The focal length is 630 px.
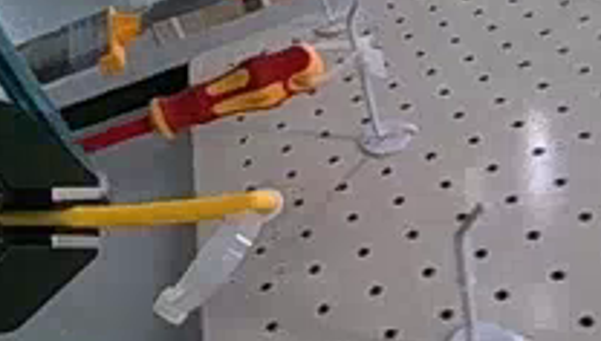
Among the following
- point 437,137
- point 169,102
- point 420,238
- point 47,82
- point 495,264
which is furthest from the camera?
point 47,82

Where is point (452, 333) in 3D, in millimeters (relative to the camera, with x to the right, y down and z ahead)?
(72, 78, 287)

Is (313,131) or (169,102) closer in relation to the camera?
(169,102)

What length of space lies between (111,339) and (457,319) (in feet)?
0.73

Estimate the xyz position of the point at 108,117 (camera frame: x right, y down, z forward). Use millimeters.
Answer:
(-174, -48, 593)

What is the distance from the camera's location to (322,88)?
480 millimetres

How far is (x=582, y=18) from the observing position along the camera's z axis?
44.4 cm

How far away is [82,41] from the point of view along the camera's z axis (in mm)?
512

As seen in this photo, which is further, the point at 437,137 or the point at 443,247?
the point at 437,137

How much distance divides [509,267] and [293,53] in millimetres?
165

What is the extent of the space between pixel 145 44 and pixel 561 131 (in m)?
0.48

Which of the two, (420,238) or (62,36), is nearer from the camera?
(420,238)

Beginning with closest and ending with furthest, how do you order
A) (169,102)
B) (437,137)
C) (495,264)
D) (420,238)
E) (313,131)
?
(495,264) → (420,238) → (169,102) → (437,137) → (313,131)

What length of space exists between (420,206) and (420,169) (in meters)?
0.03

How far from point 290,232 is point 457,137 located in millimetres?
121

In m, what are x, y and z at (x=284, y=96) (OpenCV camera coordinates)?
(-0.008, -0.041, 0.362)

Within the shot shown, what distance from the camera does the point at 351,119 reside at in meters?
0.44

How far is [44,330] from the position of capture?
420 millimetres

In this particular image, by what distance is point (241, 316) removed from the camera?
0.34 metres

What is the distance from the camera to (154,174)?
0.52 m

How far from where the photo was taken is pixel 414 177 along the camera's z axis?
0.38 metres

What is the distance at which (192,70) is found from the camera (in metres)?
0.57

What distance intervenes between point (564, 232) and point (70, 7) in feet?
13.08
